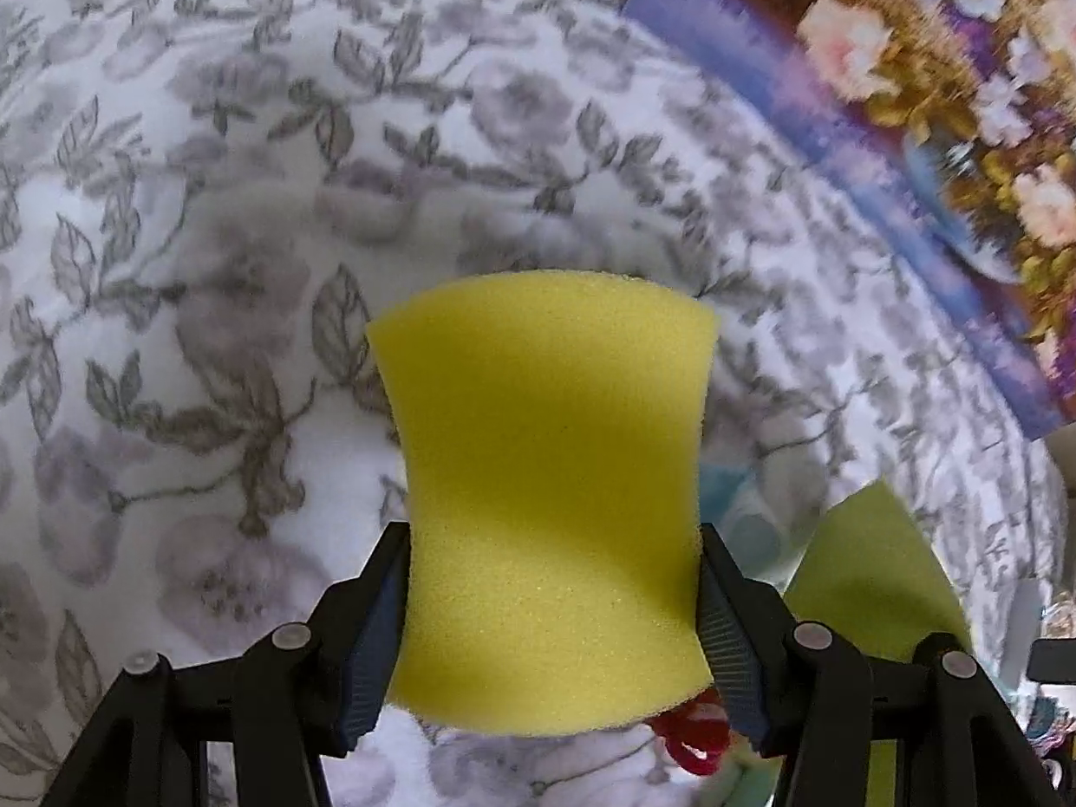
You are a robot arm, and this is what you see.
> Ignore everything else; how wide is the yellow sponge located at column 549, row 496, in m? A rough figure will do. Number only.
0.06
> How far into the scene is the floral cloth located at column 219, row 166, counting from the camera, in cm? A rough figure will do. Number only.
21
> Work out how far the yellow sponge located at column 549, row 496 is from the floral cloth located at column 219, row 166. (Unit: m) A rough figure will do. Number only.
0.23
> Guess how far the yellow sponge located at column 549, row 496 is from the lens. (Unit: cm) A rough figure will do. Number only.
10
